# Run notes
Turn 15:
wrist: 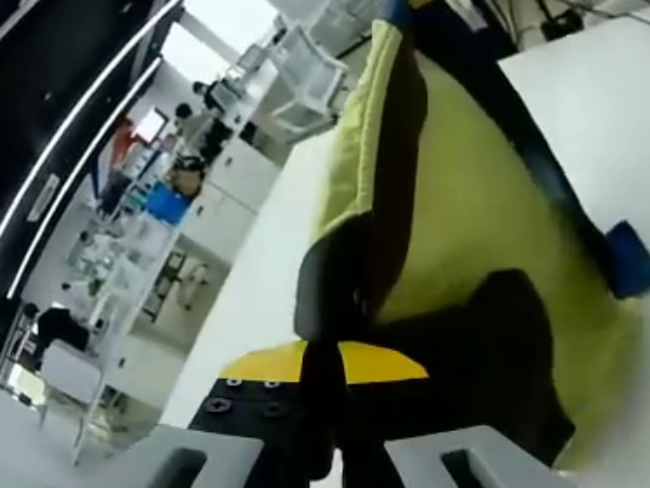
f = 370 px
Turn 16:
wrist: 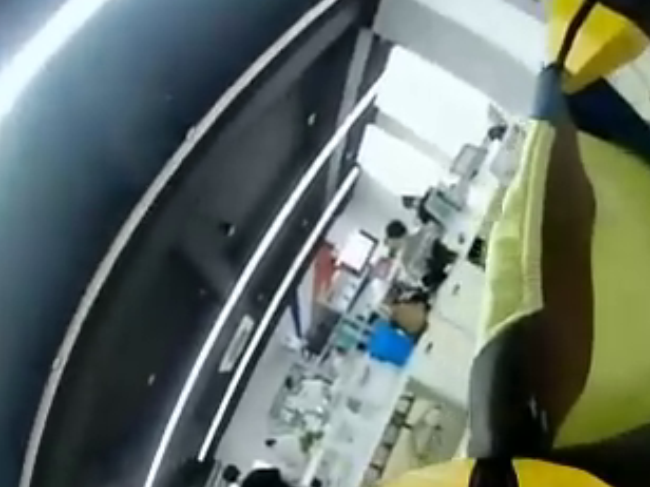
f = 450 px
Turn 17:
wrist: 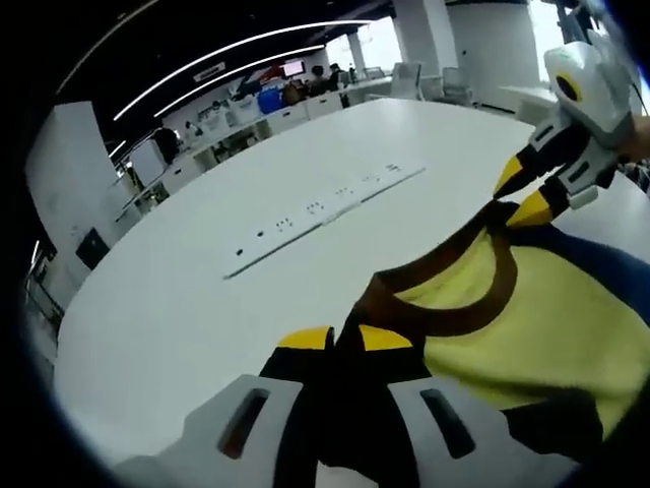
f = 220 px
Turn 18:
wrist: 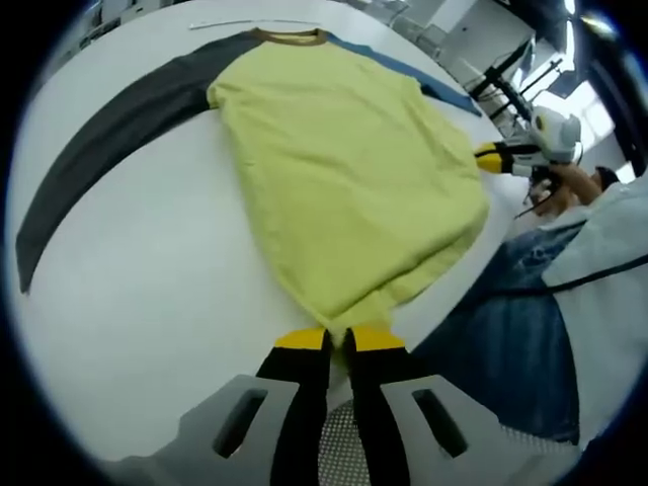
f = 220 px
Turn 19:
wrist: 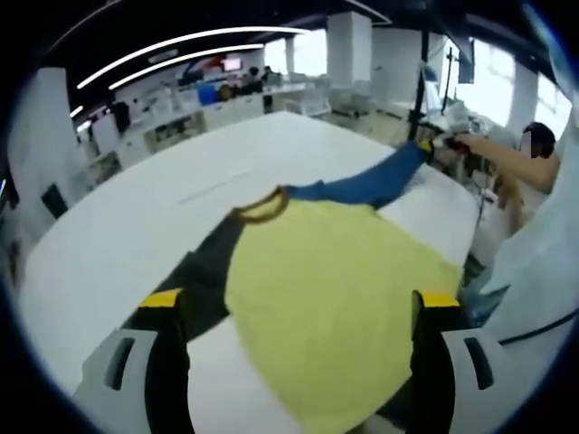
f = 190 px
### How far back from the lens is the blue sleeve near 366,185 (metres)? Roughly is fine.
0.5 m

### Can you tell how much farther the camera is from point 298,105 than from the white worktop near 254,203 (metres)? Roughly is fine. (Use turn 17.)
1.5 m

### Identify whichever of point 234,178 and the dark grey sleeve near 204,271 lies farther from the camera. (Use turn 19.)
point 234,178

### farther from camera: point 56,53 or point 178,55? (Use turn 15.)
point 178,55

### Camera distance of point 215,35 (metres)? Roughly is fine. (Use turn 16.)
2.8 m

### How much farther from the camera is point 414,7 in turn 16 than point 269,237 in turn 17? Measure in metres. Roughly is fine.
3.7 m

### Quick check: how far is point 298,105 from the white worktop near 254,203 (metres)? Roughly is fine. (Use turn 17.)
1.9 m

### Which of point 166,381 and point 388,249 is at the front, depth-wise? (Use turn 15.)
point 388,249

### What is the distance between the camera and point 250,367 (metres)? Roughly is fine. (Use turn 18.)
0.1 m

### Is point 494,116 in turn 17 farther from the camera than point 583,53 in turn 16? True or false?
true

